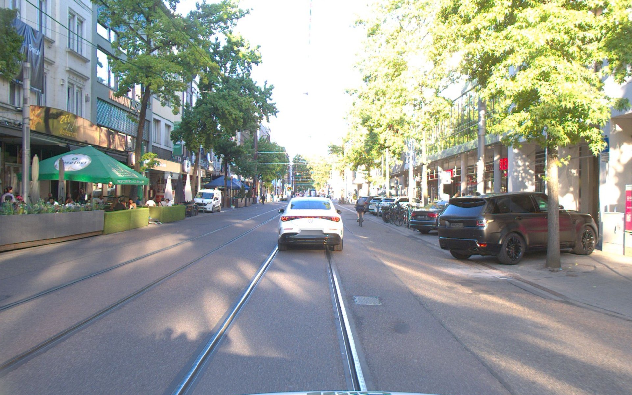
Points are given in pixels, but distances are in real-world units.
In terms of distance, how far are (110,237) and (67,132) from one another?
7.00m

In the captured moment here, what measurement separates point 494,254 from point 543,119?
355 cm

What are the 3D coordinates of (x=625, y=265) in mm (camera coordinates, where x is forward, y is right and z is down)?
(12306, 7042, 1564)

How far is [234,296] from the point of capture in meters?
8.19

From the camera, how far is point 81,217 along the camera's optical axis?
18.6 metres

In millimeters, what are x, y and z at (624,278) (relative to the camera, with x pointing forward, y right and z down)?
(10616, 6066, 1610)

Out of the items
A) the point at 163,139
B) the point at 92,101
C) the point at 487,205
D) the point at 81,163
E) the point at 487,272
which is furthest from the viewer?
the point at 163,139

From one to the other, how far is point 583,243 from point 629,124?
443 centimetres

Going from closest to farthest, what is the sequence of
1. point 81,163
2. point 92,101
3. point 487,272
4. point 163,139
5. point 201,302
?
1. point 201,302
2. point 487,272
3. point 81,163
4. point 92,101
5. point 163,139

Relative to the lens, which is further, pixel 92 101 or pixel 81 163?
pixel 92 101

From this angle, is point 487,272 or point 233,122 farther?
point 233,122

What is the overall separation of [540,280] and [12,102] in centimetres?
2411

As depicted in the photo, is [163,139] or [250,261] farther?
[163,139]

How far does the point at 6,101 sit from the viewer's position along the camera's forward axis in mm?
23474

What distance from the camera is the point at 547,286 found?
32.9 feet

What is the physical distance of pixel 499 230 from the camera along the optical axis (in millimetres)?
13054

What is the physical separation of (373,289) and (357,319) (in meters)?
2.21

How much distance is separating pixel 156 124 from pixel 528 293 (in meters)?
42.4

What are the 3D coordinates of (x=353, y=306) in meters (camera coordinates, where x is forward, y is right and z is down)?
(7.46, 0.45, 1.51)

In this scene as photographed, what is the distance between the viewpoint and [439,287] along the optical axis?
30.9 feet

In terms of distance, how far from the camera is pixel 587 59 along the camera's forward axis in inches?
481

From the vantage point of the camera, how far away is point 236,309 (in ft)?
23.1

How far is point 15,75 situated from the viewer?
46.1 ft
